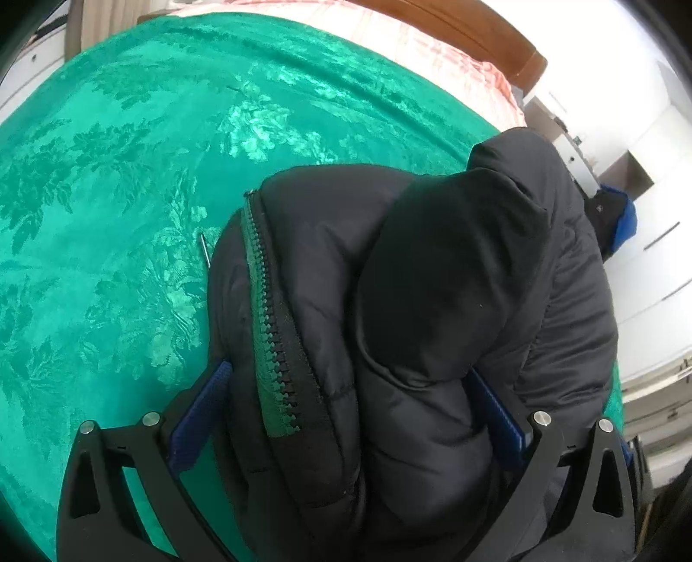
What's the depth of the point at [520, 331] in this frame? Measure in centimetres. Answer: 9.1 cm.
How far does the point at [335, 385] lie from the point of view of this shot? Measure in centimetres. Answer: 8.3 cm.
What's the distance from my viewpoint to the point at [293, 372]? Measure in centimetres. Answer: 8.4 cm.
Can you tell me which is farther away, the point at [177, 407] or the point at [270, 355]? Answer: The point at [270, 355].
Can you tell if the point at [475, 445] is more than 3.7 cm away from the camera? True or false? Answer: True.
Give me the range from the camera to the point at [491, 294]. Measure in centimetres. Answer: 7.1 cm.
